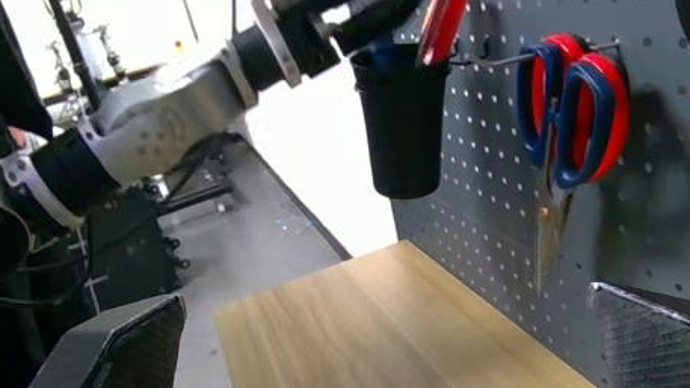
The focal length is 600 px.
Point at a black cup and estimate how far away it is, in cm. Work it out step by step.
Location: (400, 92)
Endpoints: (397, 45), (424, 195)
Apparent size = √((424 − 397)² + (195 − 45)²) = 152 px
True size ≈ 12.6 cm
Distance = focal length × true size ÷ apparent size = 600 × 12.6 ÷ 152 = 49.7 cm
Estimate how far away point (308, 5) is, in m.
0.40
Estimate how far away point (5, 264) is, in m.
0.41
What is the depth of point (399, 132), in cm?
48.1
